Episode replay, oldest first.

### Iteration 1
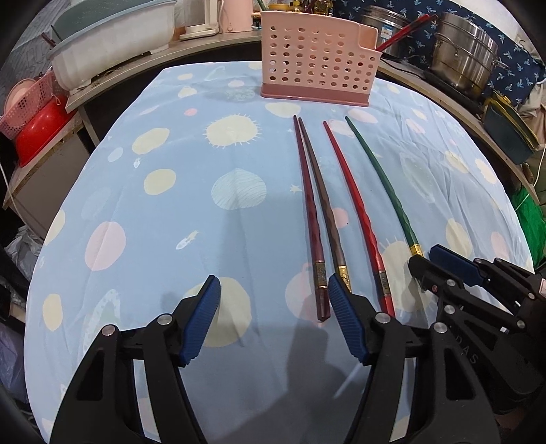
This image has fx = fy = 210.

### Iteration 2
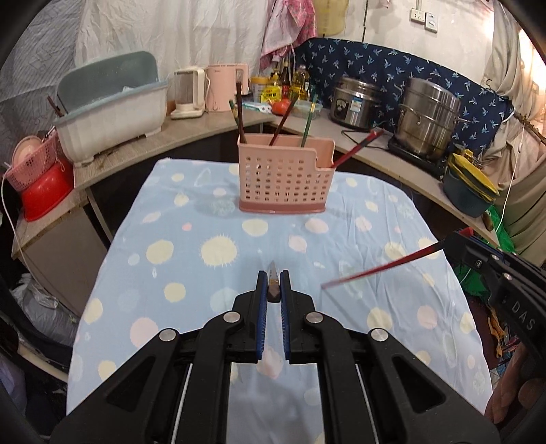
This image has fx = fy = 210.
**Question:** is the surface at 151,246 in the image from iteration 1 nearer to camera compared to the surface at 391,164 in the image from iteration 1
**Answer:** yes

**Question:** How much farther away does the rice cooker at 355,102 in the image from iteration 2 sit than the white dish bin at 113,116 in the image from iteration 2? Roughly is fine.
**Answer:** about 41 cm

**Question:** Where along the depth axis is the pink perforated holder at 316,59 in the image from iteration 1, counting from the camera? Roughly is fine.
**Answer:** about 23 cm

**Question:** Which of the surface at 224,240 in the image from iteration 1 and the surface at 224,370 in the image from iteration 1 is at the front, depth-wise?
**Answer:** the surface at 224,370 in the image from iteration 1

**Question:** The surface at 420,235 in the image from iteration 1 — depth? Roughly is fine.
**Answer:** about 16 cm

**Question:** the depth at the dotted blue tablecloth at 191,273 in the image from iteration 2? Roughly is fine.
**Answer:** about 31 cm

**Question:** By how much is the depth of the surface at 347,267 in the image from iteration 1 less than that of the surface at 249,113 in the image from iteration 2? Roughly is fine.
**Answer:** 70 cm

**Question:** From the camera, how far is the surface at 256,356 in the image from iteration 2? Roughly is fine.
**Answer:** about 6 cm

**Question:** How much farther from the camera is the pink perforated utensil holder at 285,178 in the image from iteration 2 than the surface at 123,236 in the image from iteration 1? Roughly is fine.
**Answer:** 24 cm

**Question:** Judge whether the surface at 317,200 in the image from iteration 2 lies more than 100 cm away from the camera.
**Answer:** no

